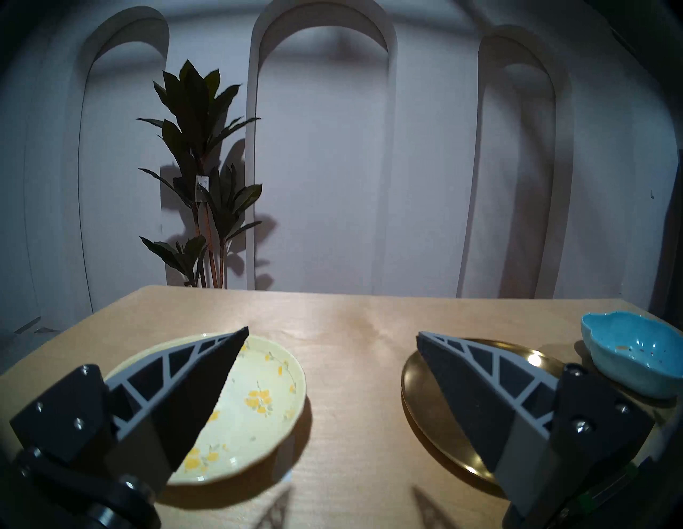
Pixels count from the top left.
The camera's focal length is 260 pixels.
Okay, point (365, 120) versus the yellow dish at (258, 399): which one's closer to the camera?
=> the yellow dish at (258, 399)
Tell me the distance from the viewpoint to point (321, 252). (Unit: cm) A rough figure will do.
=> 169 cm
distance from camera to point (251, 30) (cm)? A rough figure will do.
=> 118 cm
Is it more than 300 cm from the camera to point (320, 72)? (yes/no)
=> no
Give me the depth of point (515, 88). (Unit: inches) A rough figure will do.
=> 60 in
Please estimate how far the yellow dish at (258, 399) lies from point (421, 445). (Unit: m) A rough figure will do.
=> 0.15 m
